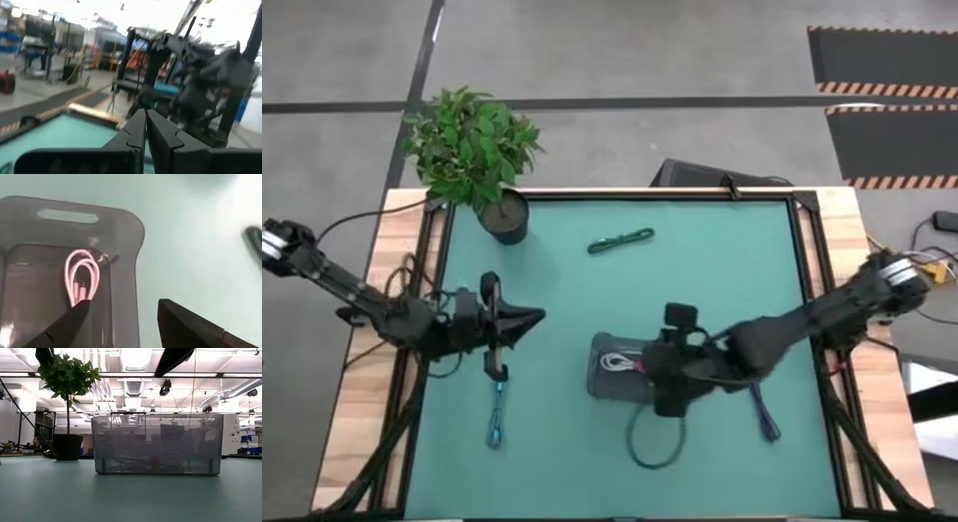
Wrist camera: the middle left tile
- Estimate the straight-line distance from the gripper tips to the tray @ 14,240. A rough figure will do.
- roughly 191 mm
